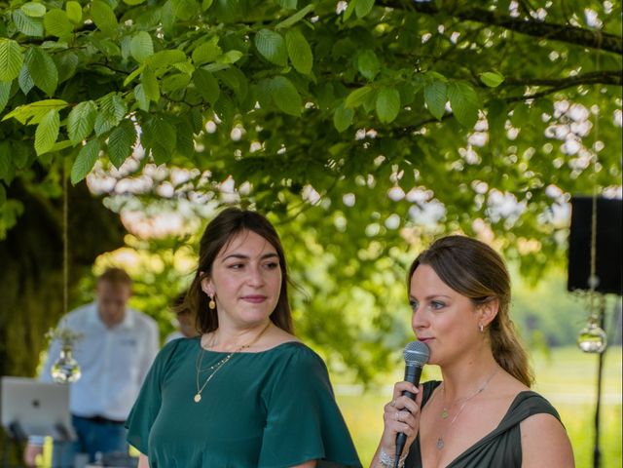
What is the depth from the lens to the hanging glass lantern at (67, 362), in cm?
783.1
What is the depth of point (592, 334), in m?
7.656
